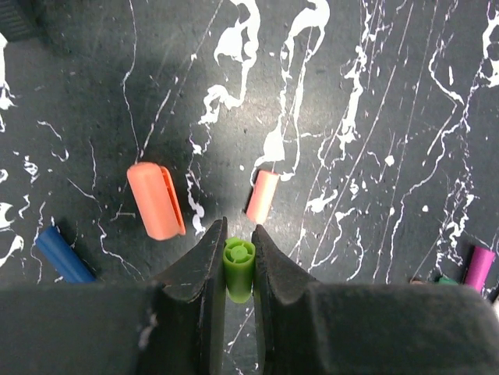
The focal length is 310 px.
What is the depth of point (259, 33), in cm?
16.5
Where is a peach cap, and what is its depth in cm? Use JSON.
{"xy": [151, 183], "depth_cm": 15.4}
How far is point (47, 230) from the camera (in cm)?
16.2
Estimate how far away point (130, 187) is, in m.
0.17
